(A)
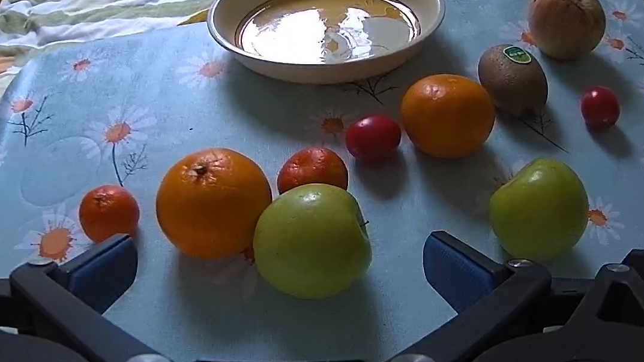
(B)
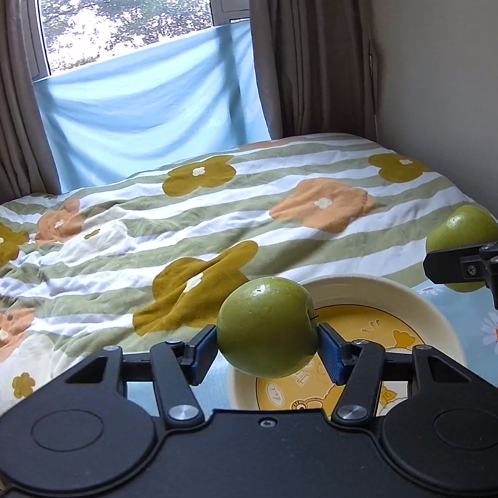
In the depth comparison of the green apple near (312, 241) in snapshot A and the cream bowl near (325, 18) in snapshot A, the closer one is the green apple.
